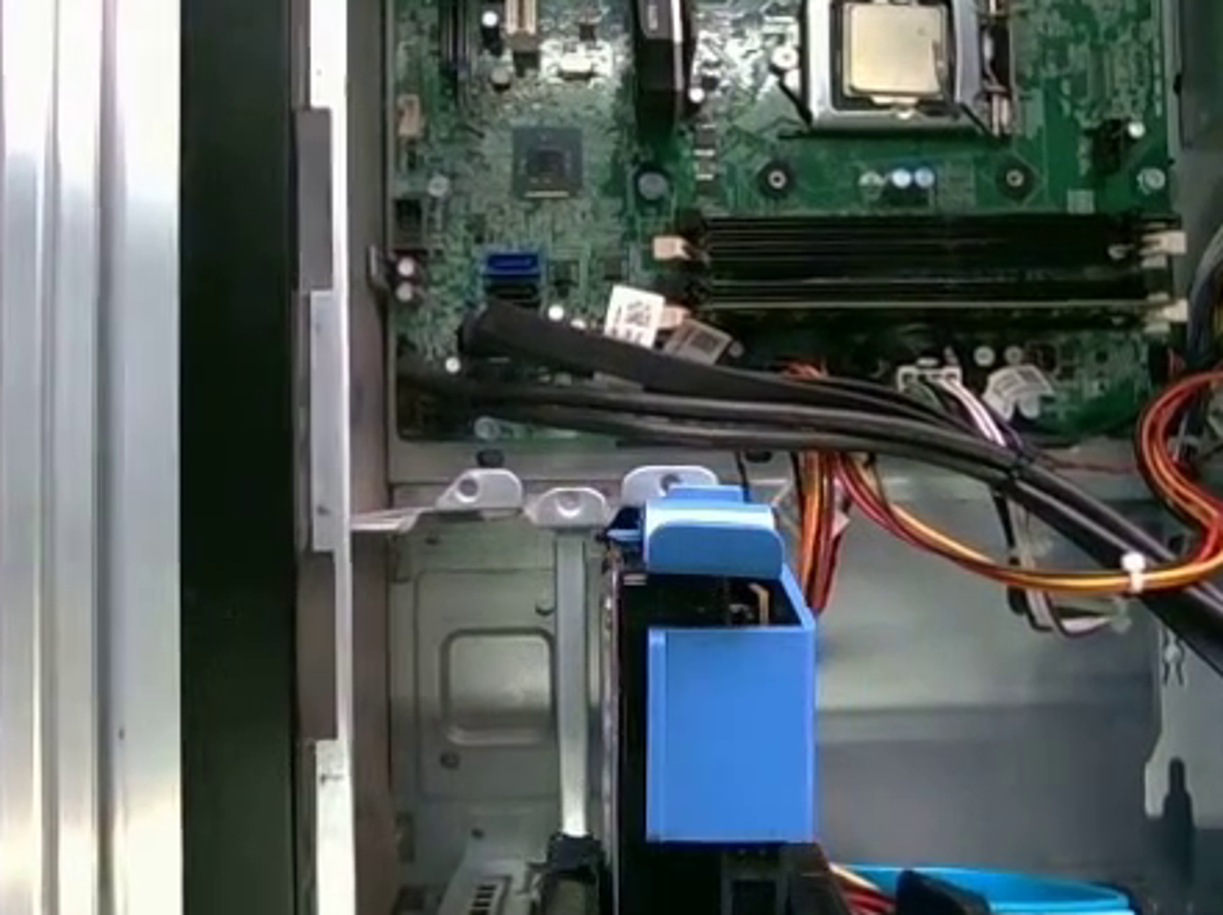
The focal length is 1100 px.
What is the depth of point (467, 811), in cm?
34.4
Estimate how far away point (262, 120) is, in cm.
18.2
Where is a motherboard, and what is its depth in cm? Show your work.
Position in the image: (780, 67)
Opposite edges: (395, 101), (1168, 101)
Size in pixels = 1168 − 395 = 773 px
Real size ≈ 24.3 cm
Distance = focal length × real size / size in pixels = 1100 × 24.3 / 773 = 34.6 cm
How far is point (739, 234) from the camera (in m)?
0.330
